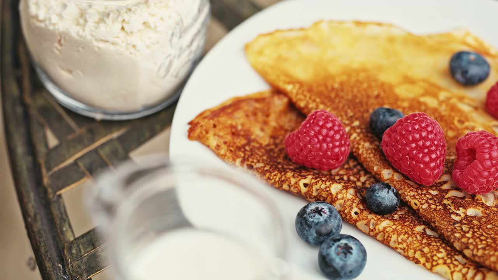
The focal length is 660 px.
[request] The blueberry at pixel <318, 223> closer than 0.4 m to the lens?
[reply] yep
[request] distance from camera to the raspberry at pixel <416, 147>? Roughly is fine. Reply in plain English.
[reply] 0.23 m.
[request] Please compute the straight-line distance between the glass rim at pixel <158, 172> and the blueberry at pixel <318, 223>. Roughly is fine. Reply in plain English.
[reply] Around 0.06 m.
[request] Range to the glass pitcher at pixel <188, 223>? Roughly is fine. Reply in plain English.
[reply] It's 0.21 m away.
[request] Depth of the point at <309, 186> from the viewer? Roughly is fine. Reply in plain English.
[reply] I'd estimate 0.24 m.
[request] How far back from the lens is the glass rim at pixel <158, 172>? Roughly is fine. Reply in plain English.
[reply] Depth: 0.22 m.
